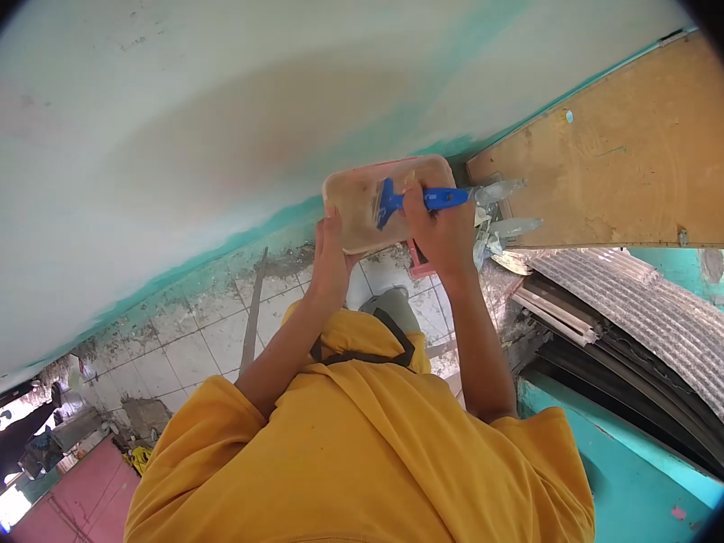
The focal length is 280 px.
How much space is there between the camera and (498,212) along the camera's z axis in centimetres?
96.7

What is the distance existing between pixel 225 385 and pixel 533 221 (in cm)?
84.1

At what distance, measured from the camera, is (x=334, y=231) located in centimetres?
33.3

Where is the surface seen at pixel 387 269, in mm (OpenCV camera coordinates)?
(125, -12, 1361)

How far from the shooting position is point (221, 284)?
1.262 meters

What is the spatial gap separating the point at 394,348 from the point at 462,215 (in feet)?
0.861

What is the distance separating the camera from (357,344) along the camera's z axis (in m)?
0.443

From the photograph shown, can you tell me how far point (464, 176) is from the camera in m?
1.403

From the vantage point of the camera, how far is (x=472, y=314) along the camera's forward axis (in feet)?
1.039

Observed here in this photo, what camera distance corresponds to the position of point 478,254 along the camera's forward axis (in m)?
0.892

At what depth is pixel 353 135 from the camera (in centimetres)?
57.3

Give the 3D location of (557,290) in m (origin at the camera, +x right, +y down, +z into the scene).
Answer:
(1.028, 0.090, 1.201)

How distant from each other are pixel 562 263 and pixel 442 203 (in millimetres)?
1504

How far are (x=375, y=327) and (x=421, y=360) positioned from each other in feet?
0.352

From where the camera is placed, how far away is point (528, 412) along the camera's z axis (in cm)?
140.9

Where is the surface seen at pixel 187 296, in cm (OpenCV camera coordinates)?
(-90.8, 12.5, 124.2)

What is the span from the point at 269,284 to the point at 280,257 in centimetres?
13.7
